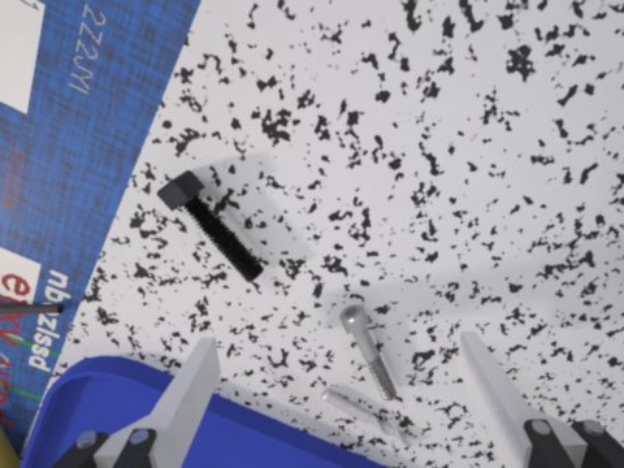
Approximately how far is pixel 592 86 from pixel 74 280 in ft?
0.768

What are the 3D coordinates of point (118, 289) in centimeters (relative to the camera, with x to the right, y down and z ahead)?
(-9.1, 2.6, 17.3)

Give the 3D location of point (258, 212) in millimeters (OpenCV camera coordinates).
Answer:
(-23, -9, 151)

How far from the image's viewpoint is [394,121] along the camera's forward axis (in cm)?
13.1

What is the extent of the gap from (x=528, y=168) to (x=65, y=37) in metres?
0.181

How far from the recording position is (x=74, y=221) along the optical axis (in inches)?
6.36

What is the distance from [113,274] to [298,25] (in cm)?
13.6

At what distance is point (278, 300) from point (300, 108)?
8.8 cm

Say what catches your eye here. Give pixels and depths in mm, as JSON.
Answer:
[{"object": "bolt", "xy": [368, 349], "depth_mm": 163}]

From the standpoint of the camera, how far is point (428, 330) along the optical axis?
0.168 metres

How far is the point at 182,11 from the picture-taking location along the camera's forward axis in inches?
4.92

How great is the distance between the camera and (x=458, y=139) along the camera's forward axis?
0.132 metres

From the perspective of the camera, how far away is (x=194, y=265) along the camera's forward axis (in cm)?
16.4

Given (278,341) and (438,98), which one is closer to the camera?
(438,98)

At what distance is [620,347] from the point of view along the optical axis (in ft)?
0.532

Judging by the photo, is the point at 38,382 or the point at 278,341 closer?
the point at 278,341

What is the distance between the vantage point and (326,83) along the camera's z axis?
0.129m
